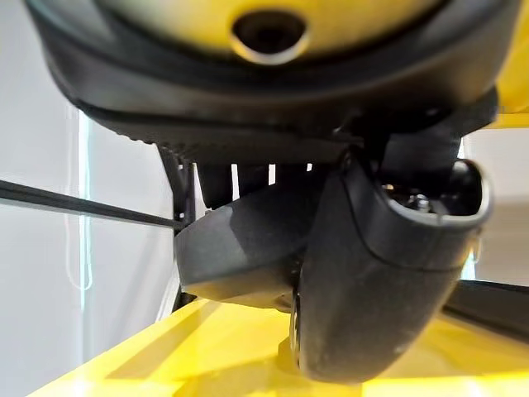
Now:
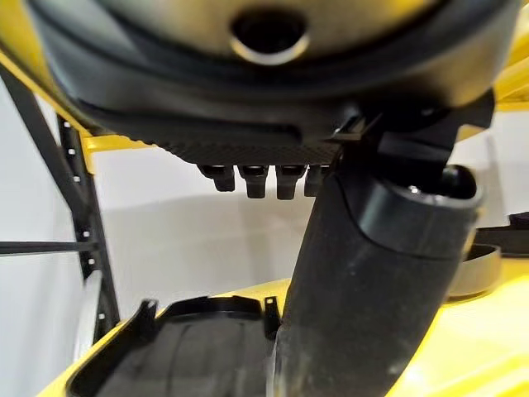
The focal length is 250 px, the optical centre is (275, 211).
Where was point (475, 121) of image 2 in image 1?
on the gripper
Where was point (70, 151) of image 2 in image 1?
hidden
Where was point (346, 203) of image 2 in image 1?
on the gripper
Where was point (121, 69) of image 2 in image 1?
on the gripper
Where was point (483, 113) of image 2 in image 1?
on the gripper
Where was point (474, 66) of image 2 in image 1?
on the gripper
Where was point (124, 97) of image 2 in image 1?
on the gripper
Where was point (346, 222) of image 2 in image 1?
on the gripper
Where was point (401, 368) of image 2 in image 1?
on the gripper
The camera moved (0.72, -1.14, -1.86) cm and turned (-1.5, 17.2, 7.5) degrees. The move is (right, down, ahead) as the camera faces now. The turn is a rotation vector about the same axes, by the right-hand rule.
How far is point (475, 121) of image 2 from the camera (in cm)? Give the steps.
Match in image 1: it moves with the camera, so can't triangulate
Estimated depth ≈ 5.6 cm
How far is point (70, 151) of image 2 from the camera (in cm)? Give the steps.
Match in image 1: hidden, so can't triangulate
Estimated depth ≈ 56.9 cm
